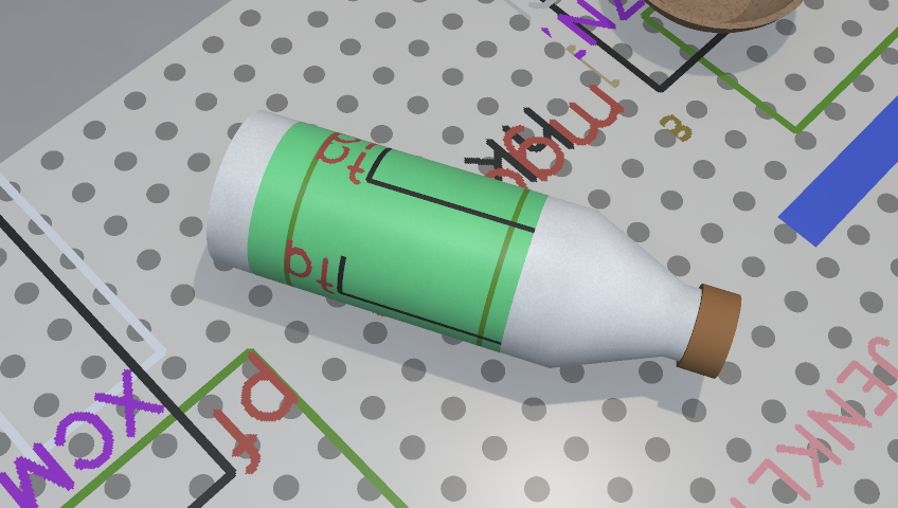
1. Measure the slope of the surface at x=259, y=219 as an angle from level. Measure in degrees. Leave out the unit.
44
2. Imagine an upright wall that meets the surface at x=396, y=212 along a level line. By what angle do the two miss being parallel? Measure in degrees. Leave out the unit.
78
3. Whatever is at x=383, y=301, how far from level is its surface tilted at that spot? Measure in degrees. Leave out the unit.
79
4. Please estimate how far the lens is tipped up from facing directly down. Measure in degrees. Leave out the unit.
26
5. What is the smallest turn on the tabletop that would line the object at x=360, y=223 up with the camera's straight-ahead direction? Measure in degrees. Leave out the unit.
75
